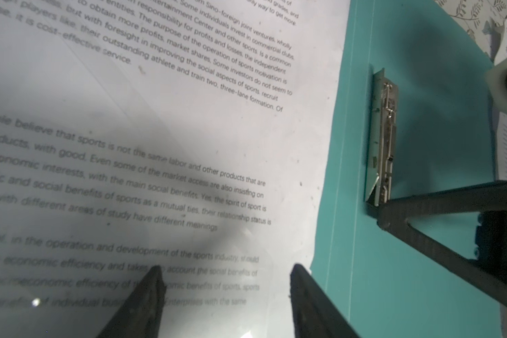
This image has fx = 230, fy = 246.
In real life, the metal clip located at (386, 90) is about 9.1 cm long.
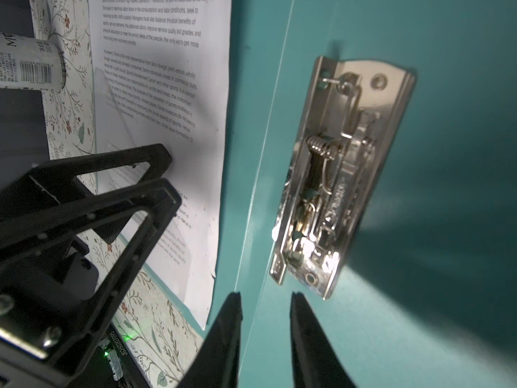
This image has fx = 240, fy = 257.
In real life, the shiny metal clip located at (357, 97) is about 9.9 cm long.
